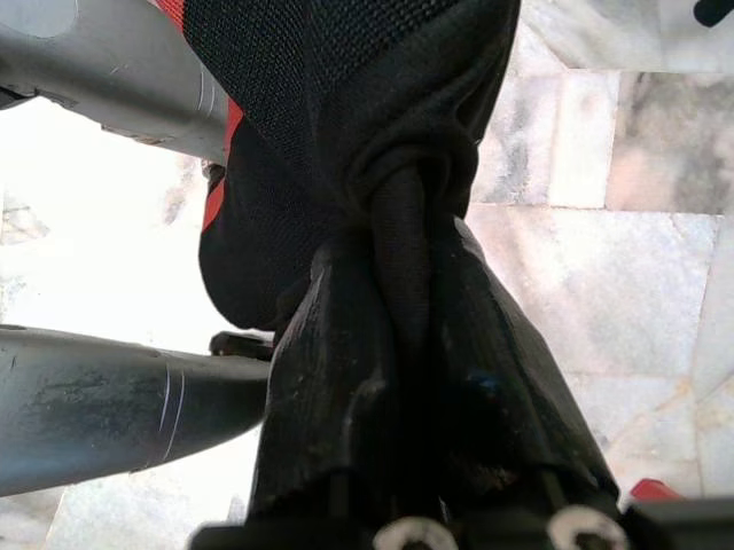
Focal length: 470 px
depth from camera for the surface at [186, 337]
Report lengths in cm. Roughly 80.2 cm.
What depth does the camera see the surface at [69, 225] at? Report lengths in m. 0.838 m or so.
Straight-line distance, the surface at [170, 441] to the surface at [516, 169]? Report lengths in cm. Estimated: 75.4 cm.
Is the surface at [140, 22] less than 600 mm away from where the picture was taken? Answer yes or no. yes
